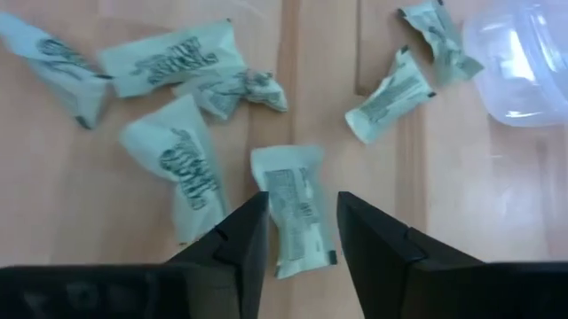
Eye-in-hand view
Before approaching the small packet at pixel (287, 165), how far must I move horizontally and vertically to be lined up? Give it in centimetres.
left by 0.8 cm; up by 0.3 cm
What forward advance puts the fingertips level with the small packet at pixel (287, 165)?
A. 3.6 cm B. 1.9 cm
A
